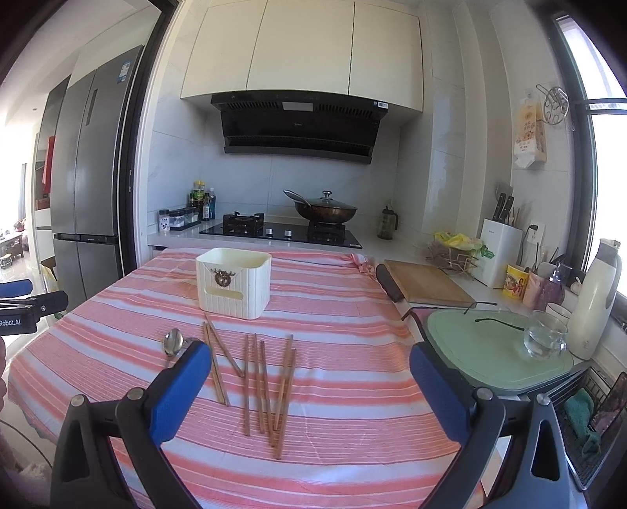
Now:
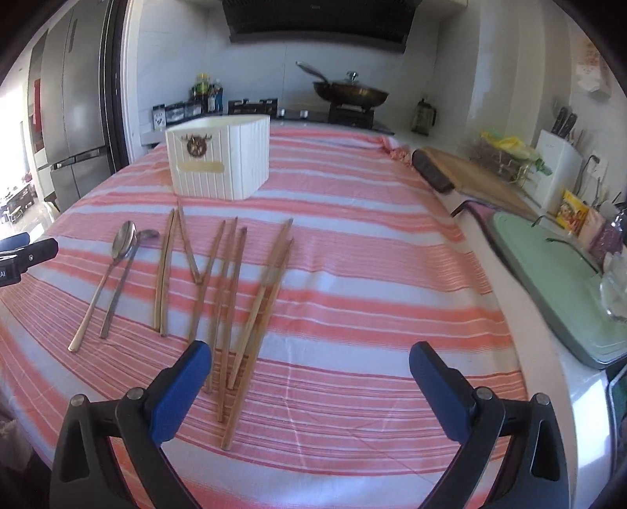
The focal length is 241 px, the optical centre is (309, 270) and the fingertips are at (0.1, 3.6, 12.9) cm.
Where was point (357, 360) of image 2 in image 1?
[342, 412]
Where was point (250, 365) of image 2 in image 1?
[284, 418]
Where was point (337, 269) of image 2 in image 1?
[325, 366]
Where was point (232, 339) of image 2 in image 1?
[271, 406]
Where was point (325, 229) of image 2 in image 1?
[315, 341]
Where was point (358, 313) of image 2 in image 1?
[340, 389]
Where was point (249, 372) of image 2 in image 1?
[284, 421]
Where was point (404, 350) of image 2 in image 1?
[369, 405]
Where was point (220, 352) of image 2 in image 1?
[266, 413]
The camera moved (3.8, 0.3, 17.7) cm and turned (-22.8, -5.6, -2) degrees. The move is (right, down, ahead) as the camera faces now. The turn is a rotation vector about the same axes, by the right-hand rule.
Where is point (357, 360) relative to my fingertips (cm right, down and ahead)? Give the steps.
In image 1: (342, 412)
Lens distortion: too large to triangulate
Depth by eye ≈ 18.4 cm
Right of the camera ≈ 3.9 cm
Down from the camera ≈ 7.3 cm
From the fingertips = (right, down, depth) - fingertips = (3.9, 7.3, 18.4) - (0.1, 3.6, 12.9) = (3.8, 3.7, 5.5) cm
Would closing now pinch that exact spot? no
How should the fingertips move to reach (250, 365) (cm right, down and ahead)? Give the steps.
In image 1: (284, 418)
Lens distortion: too large to triangulate
Depth by eye ≈ 17.1 cm
Right of the camera ≈ -4.5 cm
Down from the camera ≈ 7.3 cm
From the fingertips = (right, down, depth) - fingertips = (-4.5, 7.3, 17.1) - (0.1, 3.6, 12.9) = (-4.6, 3.7, 4.2) cm
Would closing now pinch that exact spot? no
